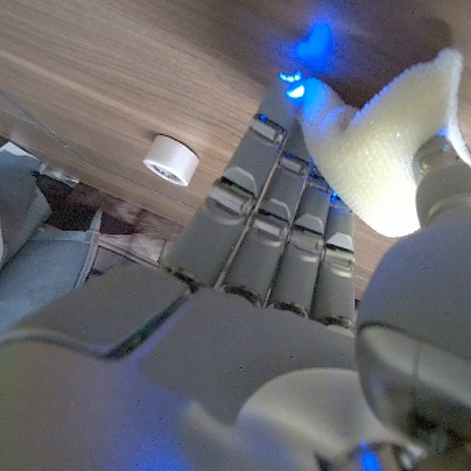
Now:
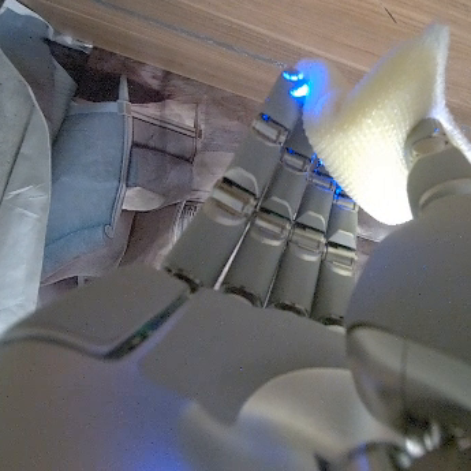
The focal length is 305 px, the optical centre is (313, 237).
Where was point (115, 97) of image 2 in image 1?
[86, 227]
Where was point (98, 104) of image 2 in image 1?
[67, 232]
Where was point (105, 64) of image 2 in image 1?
[86, 198]
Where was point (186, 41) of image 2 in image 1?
[158, 197]
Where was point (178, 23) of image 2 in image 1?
[151, 186]
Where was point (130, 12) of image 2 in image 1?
[111, 172]
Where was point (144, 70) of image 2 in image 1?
[122, 206]
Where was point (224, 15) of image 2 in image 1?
[189, 191]
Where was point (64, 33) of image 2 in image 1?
[55, 169]
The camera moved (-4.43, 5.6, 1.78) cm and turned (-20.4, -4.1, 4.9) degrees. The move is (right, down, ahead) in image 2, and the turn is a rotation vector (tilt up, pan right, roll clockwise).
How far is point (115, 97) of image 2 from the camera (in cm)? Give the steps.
In image 1: (86, 227)
Lens distortion: small, but non-square pixels can throw off triangulation
Depth ≈ 66.0 cm
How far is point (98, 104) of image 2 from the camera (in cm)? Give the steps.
In image 1: (67, 232)
Lens distortion: small, but non-square pixels can throw off triangulation
Depth ≈ 65.4 cm
